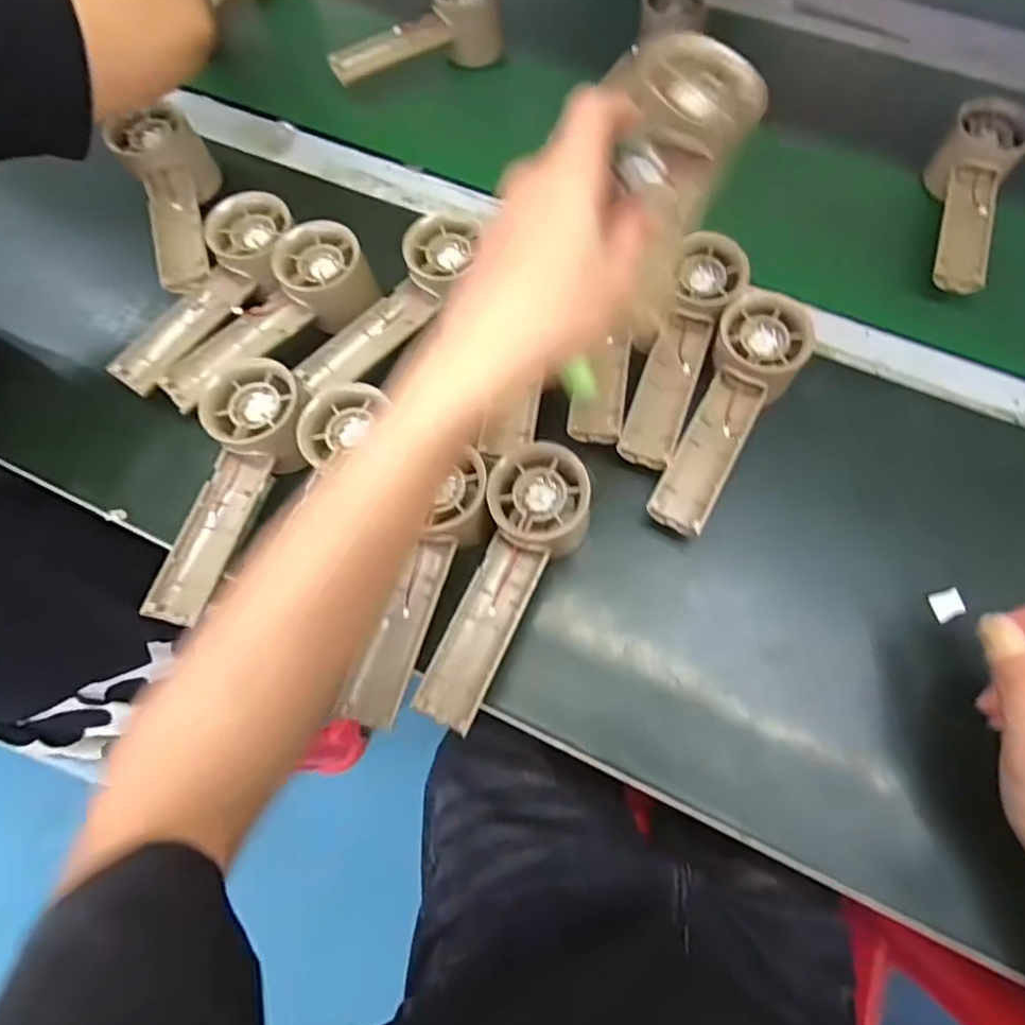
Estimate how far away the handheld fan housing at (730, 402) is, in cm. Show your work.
Edges: (782, 294), (686, 538)
Physical size ≈ 15.9 cm
Size in the image = sqrt((782 - 686)^2 + (538 - 294)^2) = 262 px
Focal length ≈ 590 px
Distance = focal length * physical size / size in the image = 590 * 15.9 / 262 = 35.8 cm
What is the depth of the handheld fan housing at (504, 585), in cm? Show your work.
Edges: (559, 444), (461, 734)
Physical size ≈ 17.1 cm
Size in the image = sqrt((559 - 461)^2 + (734 - 444)^2) = 306 px
Distance = focal length * physical size / size in the image = 590 * 17.1 / 306 = 33.0 cm
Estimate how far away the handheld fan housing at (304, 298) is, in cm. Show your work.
Edges: (166, 394), (359, 242)
Physical size ≈ 16.4 cm
Size in the image = sqrt((359 - 166)^2 + (394 - 242)^2) = 246 px
Distance = focal length * physical size / size in the image = 590 * 16.4 / 246 = 39.3 cm
